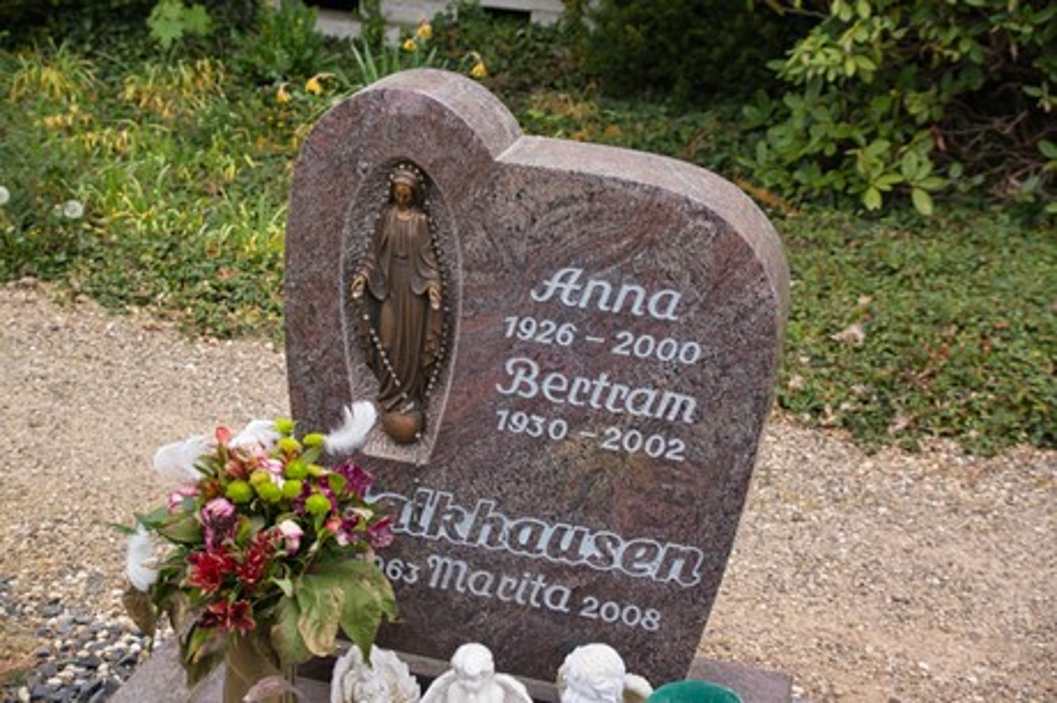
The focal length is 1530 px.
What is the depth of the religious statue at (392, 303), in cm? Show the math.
Edges: (390, 171), (420, 437)
Physical size ≈ 36.2 cm
Size in the image = sqrt((420 - 390)^2 + (437 - 171)^2) = 268 px
Depth = focal length * physical size / size in the image = 1530 * 36.2 / 268 = 206.7 cm
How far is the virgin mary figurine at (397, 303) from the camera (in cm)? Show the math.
Edges: (390, 171), (420, 437)
Physical size ≈ 36.2 cm
Size in the image = sqrt((420 - 390)^2 + (437 - 171)^2) = 268 px
Depth = focal length * physical size / size in the image = 1530 * 36.2 / 268 = 206.7 cm
